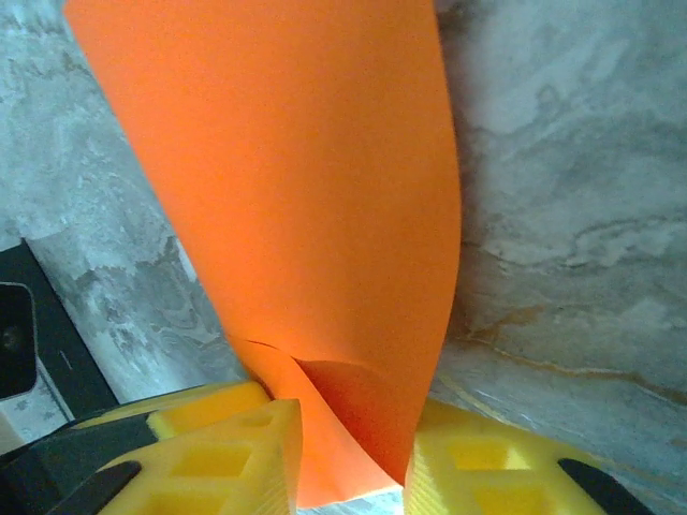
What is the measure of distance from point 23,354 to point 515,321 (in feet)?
0.60

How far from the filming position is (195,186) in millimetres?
124

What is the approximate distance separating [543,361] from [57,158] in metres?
0.26

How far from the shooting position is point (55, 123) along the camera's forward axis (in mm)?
204

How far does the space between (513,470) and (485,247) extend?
3.4 cm

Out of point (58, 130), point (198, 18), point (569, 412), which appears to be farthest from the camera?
point (58, 130)

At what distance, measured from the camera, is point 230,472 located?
0.237ft

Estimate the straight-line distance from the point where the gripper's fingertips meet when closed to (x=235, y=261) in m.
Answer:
0.06

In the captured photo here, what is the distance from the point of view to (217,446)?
71 mm

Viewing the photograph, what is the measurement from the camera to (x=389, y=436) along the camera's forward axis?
9.9 centimetres

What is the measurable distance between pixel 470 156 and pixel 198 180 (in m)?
0.08

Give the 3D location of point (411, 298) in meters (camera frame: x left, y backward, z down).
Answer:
(-0.013, -0.082, 0.008)

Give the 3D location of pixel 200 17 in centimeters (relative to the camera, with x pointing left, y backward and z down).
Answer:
(3.2, -9.1, -5.2)

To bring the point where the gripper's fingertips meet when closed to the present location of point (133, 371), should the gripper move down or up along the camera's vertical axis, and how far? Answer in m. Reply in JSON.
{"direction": "down", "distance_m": 0.054}

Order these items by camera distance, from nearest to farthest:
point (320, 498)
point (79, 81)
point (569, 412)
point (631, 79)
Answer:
1. point (631, 79)
2. point (569, 412)
3. point (320, 498)
4. point (79, 81)

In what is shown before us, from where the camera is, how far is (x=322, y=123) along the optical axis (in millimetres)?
78

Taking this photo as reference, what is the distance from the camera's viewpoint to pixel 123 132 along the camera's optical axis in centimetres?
15.1

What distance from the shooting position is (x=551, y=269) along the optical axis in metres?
0.06

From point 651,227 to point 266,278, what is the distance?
0.289 ft

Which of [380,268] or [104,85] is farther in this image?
[104,85]

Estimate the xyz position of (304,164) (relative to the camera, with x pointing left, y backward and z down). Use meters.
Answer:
(0.008, -0.086, -0.019)

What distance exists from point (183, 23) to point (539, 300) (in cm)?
9.6

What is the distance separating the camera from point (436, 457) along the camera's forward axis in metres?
0.06

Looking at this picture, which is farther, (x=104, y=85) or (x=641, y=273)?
(x=104, y=85)

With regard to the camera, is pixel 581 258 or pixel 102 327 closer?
pixel 581 258

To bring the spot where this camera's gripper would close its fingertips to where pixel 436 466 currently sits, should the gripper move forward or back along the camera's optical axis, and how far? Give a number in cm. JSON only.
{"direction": "back", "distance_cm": 3.1}

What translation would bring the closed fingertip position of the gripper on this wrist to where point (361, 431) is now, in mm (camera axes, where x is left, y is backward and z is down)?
(-3, -14, 9)
